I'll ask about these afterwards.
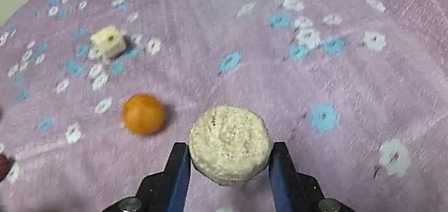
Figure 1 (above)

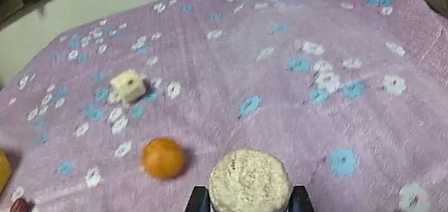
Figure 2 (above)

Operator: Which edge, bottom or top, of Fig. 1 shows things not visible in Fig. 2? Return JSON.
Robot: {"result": "bottom"}
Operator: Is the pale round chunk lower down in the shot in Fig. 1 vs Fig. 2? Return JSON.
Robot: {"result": "no"}
